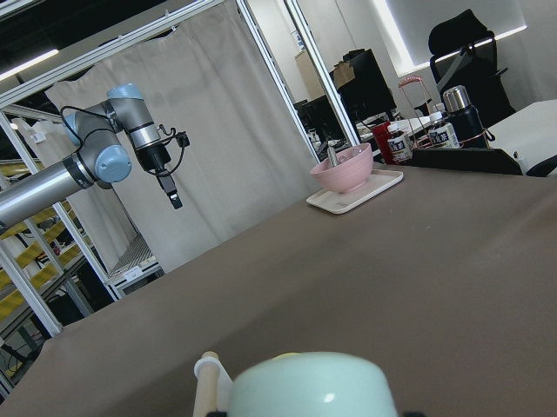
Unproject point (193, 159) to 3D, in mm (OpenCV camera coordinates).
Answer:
(-407, -227, 1907)

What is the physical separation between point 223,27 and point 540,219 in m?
1.691

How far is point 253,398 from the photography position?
0.415 ft

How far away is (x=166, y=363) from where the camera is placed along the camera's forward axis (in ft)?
2.407

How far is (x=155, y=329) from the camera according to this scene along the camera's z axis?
3.029ft

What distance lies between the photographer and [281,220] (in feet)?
4.191

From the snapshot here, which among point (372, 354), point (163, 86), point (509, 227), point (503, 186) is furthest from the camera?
point (163, 86)

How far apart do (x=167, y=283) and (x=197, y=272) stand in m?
0.116

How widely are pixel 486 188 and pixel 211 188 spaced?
1.364 metres

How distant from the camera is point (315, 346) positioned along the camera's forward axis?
22.15 inches

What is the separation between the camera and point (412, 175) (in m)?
1.060

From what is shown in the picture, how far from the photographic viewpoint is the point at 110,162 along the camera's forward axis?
33.14 inches

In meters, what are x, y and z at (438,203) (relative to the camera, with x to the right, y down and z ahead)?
(0.320, -0.007, 0.813)

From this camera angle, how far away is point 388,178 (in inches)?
44.47

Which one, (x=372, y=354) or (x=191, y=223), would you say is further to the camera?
(x=191, y=223)

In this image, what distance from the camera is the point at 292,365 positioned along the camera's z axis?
13.1cm

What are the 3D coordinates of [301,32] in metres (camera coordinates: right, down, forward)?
(0.072, -0.571, 1.312)

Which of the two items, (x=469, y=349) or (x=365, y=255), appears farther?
(x=365, y=255)

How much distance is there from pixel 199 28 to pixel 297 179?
0.844 metres

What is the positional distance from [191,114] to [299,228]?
3.438 ft

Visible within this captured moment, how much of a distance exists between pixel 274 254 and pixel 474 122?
63.6cm

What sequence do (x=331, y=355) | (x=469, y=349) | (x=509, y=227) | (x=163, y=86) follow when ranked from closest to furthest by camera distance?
(x=331, y=355)
(x=469, y=349)
(x=509, y=227)
(x=163, y=86)

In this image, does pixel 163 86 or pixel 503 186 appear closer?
pixel 503 186
